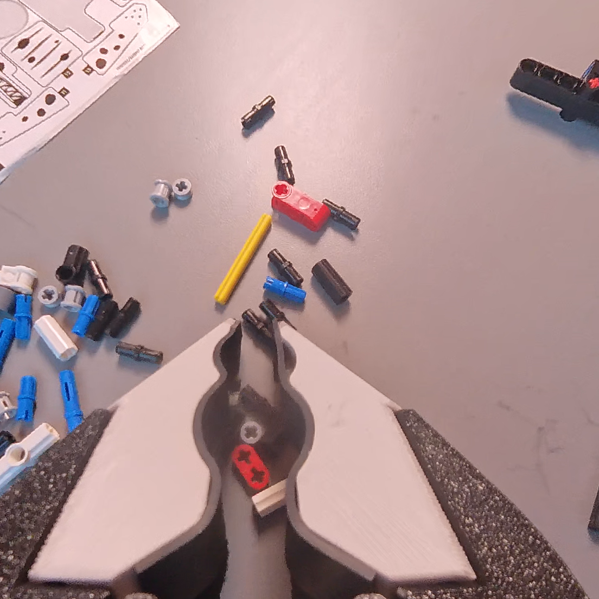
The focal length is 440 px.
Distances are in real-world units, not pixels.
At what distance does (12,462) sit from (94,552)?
9.2 centimetres

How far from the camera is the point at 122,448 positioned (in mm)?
80

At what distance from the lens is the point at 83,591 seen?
0.053 meters

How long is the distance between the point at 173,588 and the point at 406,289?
0.132 m

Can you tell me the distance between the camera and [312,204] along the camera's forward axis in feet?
0.564

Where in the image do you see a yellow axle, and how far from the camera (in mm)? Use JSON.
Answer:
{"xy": [243, 258], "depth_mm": 165}

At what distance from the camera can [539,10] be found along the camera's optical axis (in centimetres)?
22.7

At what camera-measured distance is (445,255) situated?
0.176 metres

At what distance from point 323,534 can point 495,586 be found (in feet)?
0.083

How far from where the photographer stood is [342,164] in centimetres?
19.0

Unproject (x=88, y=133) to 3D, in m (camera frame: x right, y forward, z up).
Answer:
(-0.089, 0.190, 0.067)

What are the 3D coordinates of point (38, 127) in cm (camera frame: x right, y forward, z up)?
(-10.9, 18.8, 6.9)

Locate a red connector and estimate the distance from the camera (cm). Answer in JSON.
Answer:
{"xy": [299, 203], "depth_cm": 17.2}

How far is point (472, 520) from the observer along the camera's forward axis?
2.75 inches

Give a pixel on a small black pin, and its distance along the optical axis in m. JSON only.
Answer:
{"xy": [253, 321], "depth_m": 0.157}

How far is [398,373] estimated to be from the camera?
6.12 inches
